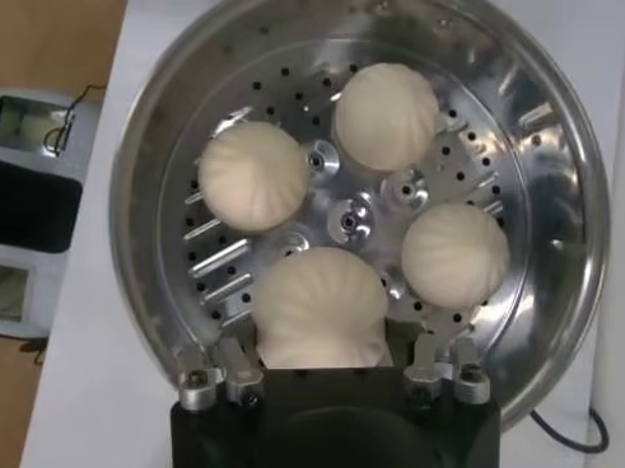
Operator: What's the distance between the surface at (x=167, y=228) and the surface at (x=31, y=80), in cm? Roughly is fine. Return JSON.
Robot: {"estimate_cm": 127}
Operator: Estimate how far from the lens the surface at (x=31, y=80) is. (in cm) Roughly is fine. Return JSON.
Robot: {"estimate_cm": 124}
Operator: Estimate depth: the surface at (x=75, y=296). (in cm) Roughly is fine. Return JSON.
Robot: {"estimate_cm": 44}
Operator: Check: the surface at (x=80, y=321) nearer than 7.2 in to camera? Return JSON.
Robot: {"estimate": false}
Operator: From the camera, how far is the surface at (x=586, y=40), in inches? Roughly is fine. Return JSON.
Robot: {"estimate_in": 20}
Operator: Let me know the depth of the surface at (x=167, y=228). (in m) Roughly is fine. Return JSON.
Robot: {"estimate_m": 0.30}
